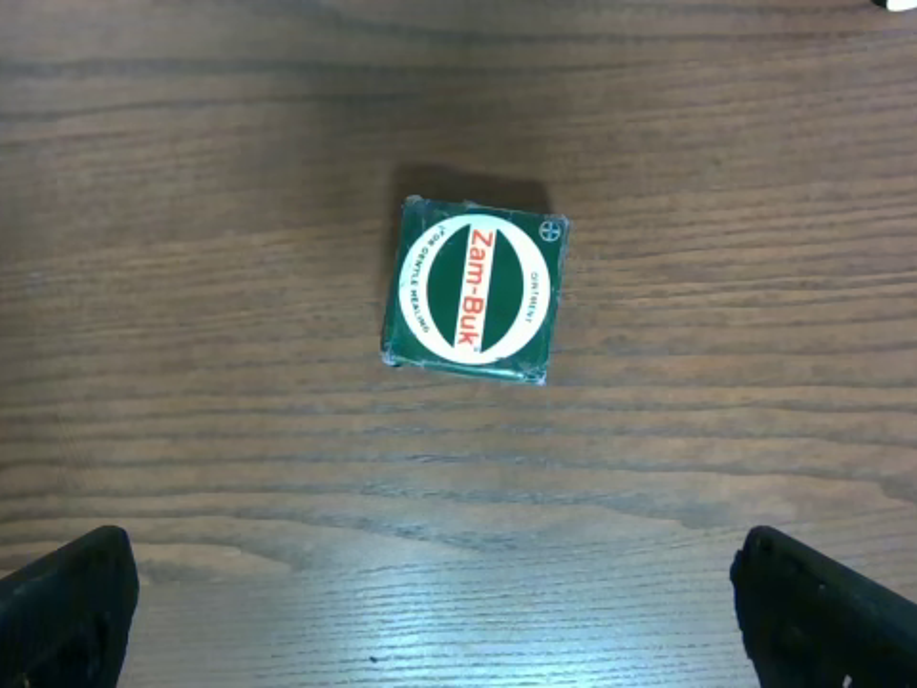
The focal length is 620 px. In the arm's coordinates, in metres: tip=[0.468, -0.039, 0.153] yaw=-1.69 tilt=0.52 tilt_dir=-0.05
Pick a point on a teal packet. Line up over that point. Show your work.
Teal packet: pixel (472, 304)
Spot straight below the gripper: (440, 449)
Error right in the picture ≈ 0.012 m
Error up in the picture ≈ 0.056 m
Picture right, in the arm's axes = (cos(yaw), sin(yaw)) = (cos(-1.69), sin(-1.69)) = (-0.119, -0.993)
Picture up, in the arm's axes = (-sin(yaw), cos(yaw)) = (0.993, -0.119)
Move = error right × picture right + error up × picture up = 0.012 × (-0.119, -0.993) + 0.056 × (0.993, -0.119) = (0.054, -0.019) m
New position = tip + move = (0.468, -0.039) + (0.054, -0.019) = (0.522, -0.058) m
Length of the move = √(0.054² + (-0.019)²) = 0.057 m
Lined up already (within 0.02 m)? 0.057 ≥ 0.02, so no
